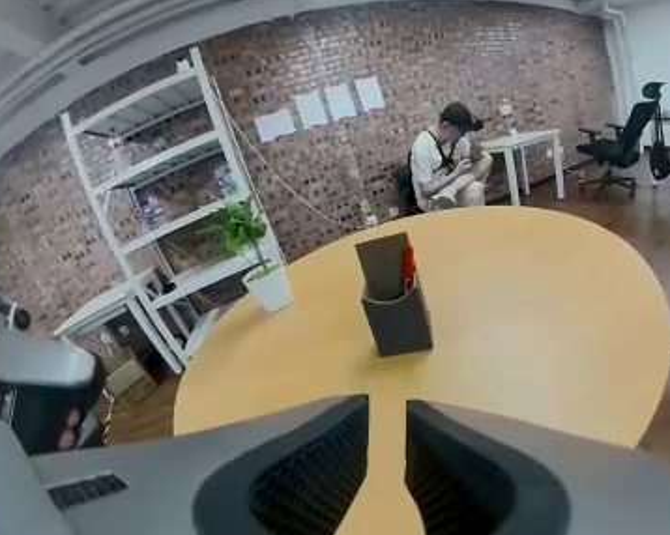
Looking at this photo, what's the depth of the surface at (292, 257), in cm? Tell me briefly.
From the lens, the surface at (292, 257) is about 254 centimeters away.
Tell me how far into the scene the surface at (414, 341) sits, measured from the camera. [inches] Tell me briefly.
The distance from the camera to the surface at (414, 341) is 15 inches.
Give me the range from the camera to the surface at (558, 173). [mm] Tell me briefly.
The surface at (558, 173) sits 2162 millimeters from the camera.
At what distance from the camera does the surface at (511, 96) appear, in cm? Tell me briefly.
The distance from the camera to the surface at (511, 96) is 240 centimeters.
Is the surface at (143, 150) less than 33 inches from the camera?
nope
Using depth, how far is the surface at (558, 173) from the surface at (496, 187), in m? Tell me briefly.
The distance from the surface at (558, 173) to the surface at (496, 187) is 0.67 meters.
